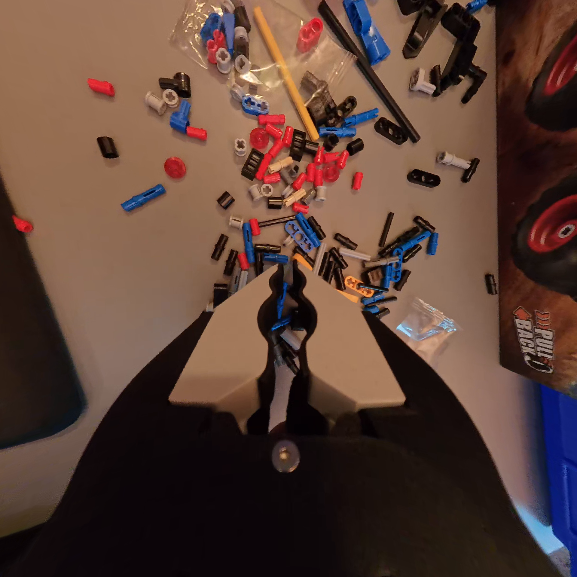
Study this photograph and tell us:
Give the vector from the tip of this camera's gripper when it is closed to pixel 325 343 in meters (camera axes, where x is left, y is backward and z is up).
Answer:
(-0.012, 0.072, -0.033)

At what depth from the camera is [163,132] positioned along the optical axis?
0.442 feet

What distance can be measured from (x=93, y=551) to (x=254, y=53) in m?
0.200

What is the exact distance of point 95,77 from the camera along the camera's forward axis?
0.125 m

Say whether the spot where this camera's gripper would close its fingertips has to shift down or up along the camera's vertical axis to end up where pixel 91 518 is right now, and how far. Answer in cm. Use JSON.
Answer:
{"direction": "down", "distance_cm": 5.4}

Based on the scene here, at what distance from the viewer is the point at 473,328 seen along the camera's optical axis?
19.5 centimetres

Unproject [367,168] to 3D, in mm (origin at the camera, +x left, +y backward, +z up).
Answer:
(-52, -160, 79)

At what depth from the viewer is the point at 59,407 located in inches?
5.17

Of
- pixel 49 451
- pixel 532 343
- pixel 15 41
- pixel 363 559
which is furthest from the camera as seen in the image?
pixel 532 343

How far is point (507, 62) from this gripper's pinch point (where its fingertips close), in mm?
195

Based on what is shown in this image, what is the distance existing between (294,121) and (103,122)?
10.4cm

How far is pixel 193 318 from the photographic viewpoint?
0.152m

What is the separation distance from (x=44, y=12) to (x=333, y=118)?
5.98 inches

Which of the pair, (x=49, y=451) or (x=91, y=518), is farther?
(x=49, y=451)

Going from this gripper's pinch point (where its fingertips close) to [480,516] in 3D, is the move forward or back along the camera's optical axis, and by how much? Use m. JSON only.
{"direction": "back", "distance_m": 0.110}

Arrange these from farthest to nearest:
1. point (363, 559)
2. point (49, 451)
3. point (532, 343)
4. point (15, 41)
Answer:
1. point (532, 343)
2. point (49, 451)
3. point (15, 41)
4. point (363, 559)

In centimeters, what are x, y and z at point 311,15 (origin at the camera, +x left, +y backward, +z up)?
(-1.4, -14.0, 15.8)

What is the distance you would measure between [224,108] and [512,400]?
0.319 meters

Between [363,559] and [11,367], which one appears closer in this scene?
[363,559]

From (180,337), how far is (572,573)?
40.5cm

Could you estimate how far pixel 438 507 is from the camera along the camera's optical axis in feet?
0.140

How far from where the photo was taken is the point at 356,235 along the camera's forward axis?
0.542 ft

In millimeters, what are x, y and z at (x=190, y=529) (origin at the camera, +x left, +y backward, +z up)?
(16, -40, -40)

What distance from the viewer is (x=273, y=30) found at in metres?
0.137

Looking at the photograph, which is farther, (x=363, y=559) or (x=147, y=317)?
(x=147, y=317)

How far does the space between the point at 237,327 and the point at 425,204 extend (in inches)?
6.34

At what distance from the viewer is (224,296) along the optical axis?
0.147m
